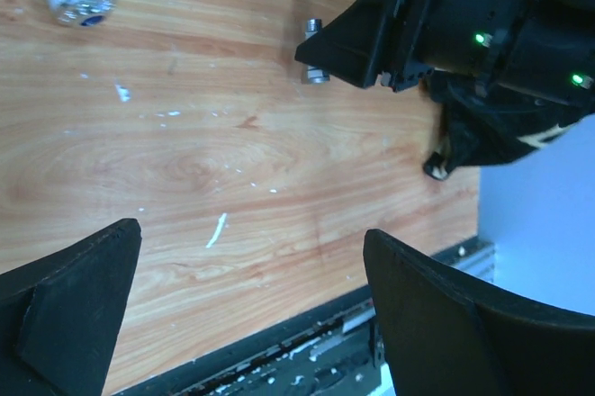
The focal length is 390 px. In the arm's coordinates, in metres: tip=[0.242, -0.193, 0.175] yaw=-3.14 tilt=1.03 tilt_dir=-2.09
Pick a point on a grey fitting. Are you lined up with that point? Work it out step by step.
Grey fitting: pixel (313, 76)
Spot straight below the gripper: (105, 200)
Gap right in the picture ≈ 0.179 m
Gap up in the picture ≈ 0.112 m
Picture right, in the arm's axes = (cos(yaw), sin(yaw)) = (cos(-3.14), sin(-3.14)) = (-1.000, -0.002)
Picture up, in the arm's axes = (-sin(yaw), cos(yaw)) = (0.002, -1.000)
Move = gap right × picture right + gap up × picture up = 0.179 × (-1.000, -0.002) + 0.112 × (0.002, -1.000) = (-0.179, -0.112) m
New position = tip + move = (0.242, -0.193) + (-0.179, -0.112) = (0.063, -0.305) m
Distance to move = √((-0.179)² + (-0.112)²) = 0.211 m
Lined up (within 0.02 m)? 0.211 ≥ 0.02, so no
